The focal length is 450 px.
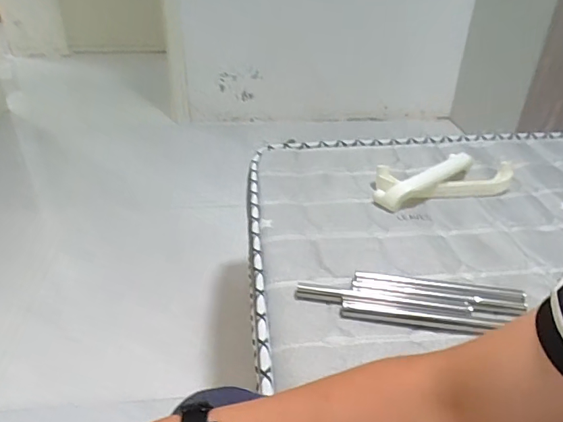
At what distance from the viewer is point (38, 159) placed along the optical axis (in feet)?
6.633

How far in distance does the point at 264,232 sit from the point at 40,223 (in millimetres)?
1185

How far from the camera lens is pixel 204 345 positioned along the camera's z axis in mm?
1121

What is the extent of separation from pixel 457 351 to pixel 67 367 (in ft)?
3.186

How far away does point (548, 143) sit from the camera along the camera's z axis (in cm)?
116.1

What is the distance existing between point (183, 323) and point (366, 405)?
0.883 meters

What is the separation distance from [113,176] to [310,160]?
1074 mm

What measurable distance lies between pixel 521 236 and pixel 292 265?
43.4cm

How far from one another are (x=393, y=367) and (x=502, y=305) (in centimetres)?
39.2

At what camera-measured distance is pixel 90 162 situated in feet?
6.234

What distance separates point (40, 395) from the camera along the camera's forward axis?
1.001 meters

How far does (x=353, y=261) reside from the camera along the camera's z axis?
2.429 ft

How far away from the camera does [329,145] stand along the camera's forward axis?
1.119 metres

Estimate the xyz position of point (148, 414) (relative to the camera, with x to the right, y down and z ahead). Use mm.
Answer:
(-282, 431, 956)

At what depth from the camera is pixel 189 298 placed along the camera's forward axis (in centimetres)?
118.4

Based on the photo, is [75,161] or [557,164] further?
[75,161]

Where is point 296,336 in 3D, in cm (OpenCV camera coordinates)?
(2.1, 17.0, 61.5)

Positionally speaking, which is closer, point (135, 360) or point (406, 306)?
point (406, 306)

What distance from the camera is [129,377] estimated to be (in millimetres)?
1059

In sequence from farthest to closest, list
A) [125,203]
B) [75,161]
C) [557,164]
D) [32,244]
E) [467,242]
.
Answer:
[75,161] > [125,203] > [32,244] > [557,164] > [467,242]

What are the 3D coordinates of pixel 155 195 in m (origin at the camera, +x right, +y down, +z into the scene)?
(-0.480, -0.058, 1.723)

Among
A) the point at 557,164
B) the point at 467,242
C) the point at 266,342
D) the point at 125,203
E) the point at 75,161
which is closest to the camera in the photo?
the point at 266,342
